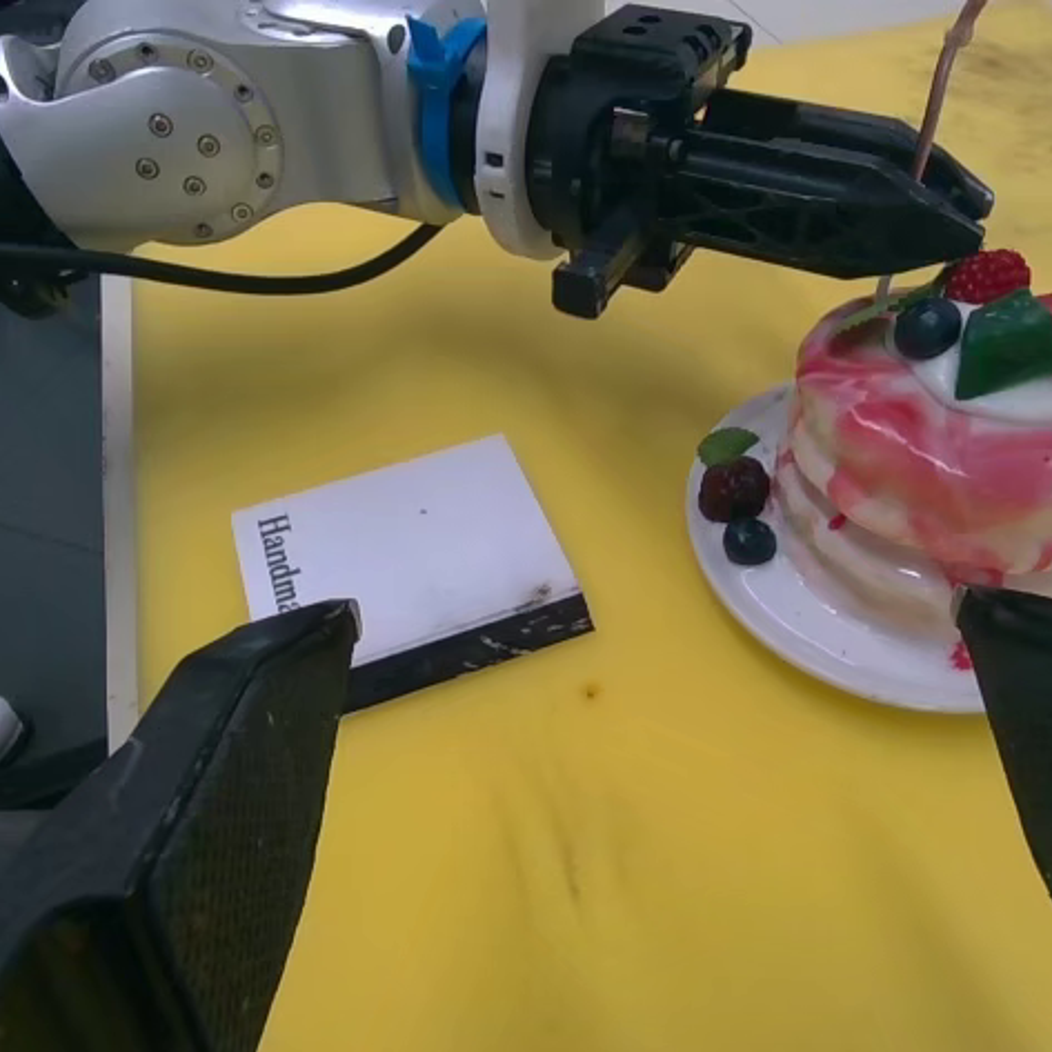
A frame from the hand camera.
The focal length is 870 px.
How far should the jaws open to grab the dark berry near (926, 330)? roughly 15 millimetres
